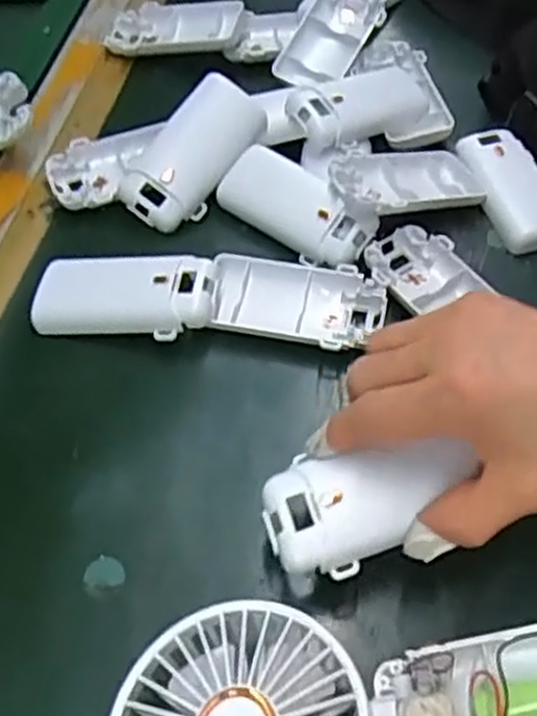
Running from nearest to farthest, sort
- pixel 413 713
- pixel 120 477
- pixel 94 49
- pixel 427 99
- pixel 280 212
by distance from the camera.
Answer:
1. pixel 413 713
2. pixel 120 477
3. pixel 280 212
4. pixel 427 99
5. pixel 94 49

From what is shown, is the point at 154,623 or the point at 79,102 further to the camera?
the point at 79,102

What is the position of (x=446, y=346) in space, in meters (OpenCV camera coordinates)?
(0.066, -0.005, 0.275)

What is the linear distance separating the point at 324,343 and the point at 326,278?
0.150ft

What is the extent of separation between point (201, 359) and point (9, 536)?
0.120 m

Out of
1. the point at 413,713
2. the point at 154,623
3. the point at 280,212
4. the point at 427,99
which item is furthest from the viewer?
the point at 427,99

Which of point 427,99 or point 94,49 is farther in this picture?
point 94,49

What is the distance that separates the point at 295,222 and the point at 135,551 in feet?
0.631

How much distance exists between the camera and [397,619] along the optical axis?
322 mm

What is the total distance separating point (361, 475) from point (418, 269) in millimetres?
160

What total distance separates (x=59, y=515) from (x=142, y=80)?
0.331 meters

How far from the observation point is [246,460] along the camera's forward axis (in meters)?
0.364

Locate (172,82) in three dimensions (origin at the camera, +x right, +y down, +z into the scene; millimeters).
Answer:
(-67, -199, 547)

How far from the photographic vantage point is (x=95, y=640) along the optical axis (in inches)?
12.91

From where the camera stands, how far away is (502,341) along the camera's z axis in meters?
0.273

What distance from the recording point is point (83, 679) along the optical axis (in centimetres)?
32.0

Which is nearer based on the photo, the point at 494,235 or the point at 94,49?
the point at 494,235

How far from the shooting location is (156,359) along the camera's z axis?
1.335ft

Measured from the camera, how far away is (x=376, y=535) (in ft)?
0.989

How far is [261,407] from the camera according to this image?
385 millimetres

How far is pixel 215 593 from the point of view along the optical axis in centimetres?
33.4

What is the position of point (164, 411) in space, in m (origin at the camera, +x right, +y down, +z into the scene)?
(-0.048, 0.025, 0.385)

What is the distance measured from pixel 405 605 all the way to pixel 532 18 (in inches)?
15.80
